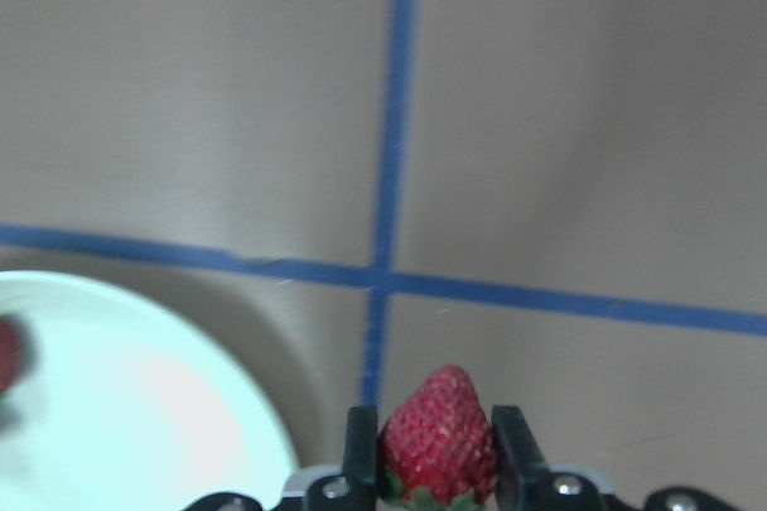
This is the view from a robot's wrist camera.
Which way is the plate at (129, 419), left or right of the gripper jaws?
Left
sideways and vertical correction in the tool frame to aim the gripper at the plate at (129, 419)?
Left 130 millimetres; down 33 millimetres
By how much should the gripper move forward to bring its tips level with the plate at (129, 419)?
92 millimetres
